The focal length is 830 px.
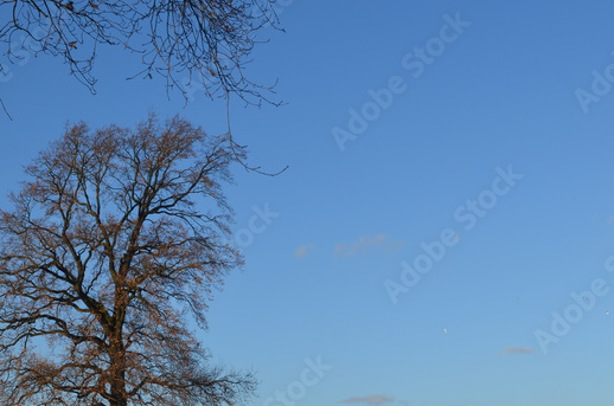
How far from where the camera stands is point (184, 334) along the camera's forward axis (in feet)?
73.0

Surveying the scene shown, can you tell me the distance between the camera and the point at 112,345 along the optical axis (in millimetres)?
22719

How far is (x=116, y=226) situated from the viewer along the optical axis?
23989 mm

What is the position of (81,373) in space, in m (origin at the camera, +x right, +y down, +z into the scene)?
(-6.08, 4.61, 22.18)

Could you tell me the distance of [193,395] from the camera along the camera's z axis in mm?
22810

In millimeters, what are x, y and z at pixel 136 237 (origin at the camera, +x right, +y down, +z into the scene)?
(-4930, 1019, 24145)

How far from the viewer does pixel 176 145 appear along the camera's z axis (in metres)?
24.6

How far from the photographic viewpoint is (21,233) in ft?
75.4

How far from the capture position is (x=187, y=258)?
2354cm

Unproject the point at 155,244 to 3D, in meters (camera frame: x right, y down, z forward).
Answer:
(-4.34, 1.21, 23.89)

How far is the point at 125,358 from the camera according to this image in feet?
71.2

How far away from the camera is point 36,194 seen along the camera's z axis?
23.5m
